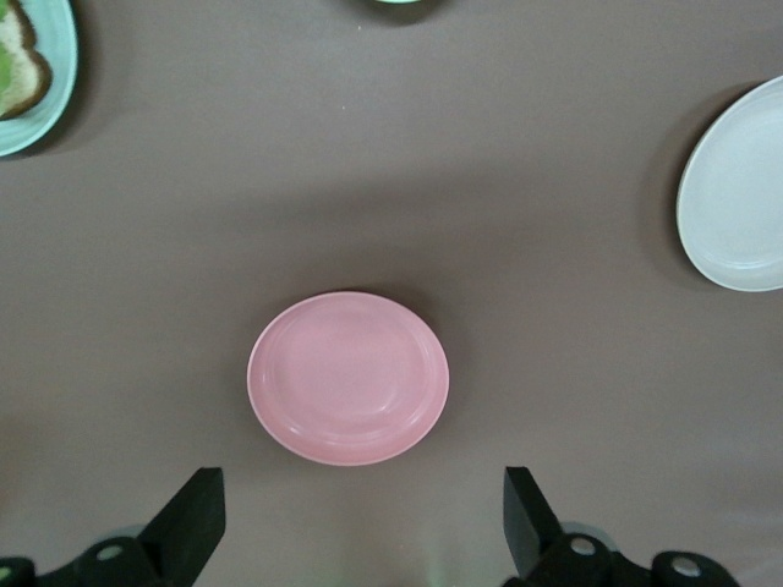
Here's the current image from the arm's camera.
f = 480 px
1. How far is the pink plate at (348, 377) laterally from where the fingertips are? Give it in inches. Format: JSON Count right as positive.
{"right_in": -1.5}
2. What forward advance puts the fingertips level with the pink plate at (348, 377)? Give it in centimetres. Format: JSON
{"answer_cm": 32.3}
